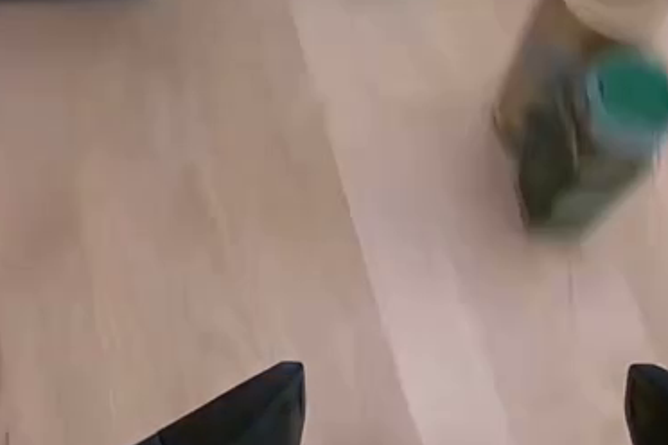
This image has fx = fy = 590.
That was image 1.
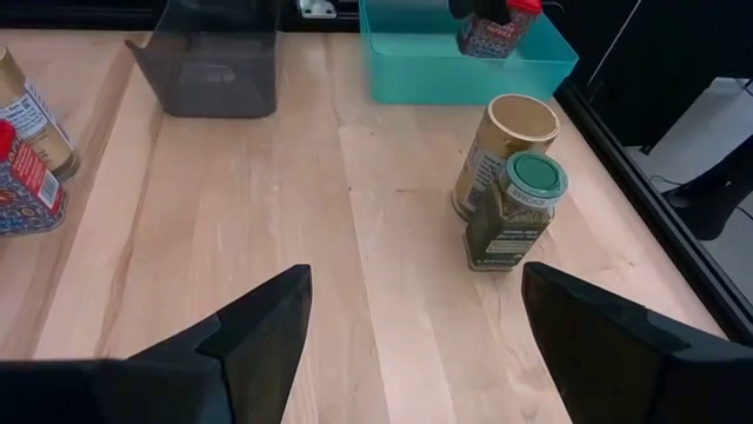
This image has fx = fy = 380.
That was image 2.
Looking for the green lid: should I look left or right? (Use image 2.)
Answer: right
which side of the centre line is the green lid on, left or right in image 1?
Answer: right
